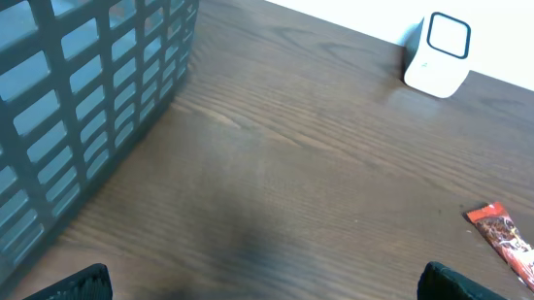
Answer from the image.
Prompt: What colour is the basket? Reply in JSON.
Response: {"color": "grey"}

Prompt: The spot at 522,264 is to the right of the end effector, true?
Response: yes

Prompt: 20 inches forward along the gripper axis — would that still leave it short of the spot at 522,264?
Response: no

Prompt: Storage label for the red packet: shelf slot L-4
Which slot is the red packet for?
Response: Shelf slot L-4

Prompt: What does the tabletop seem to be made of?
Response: It seems to be made of wood.

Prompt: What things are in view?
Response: A slotted plastic basket, a small white device with a dark-framed square on it, and a red wrapper are on a table, with dark gripper tips at the bottom edge.

